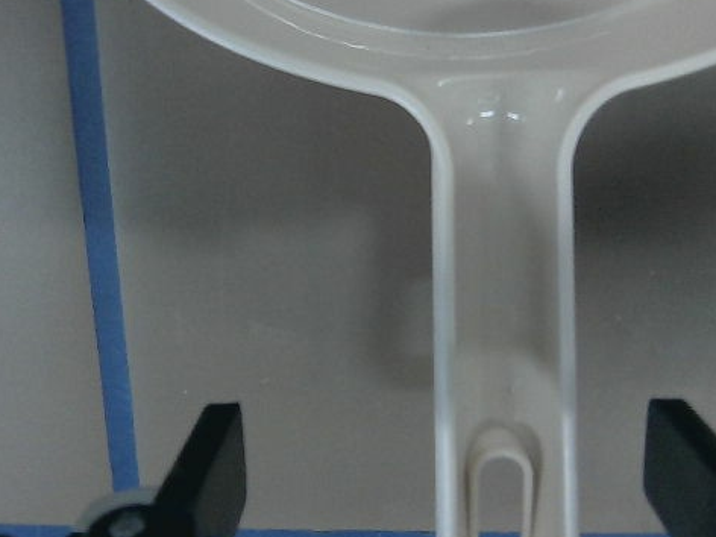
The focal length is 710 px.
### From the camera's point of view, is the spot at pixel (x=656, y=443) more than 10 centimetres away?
Yes

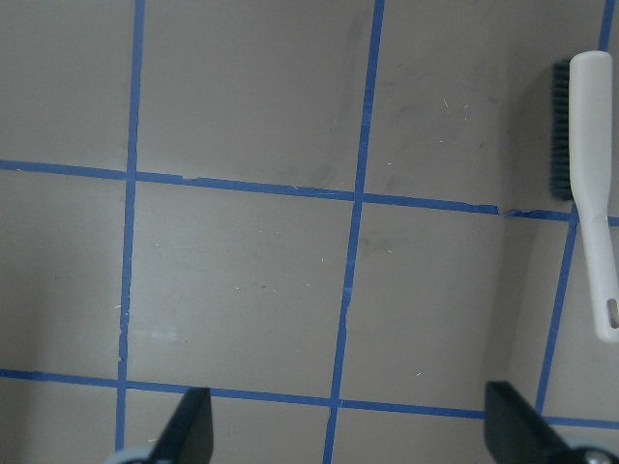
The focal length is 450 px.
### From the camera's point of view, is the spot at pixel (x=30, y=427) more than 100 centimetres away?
No

